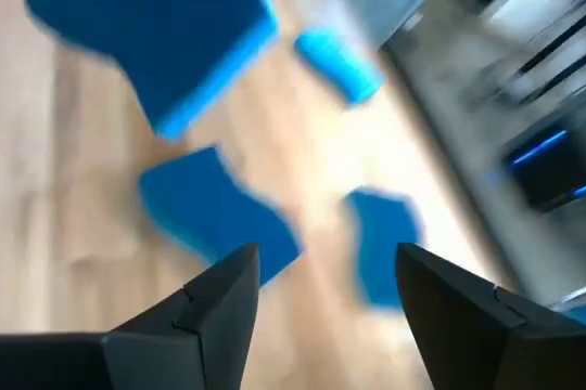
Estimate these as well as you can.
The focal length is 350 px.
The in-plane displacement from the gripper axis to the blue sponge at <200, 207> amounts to 76 mm to the left and 32 mm down.
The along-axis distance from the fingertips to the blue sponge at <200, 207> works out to 115 mm.
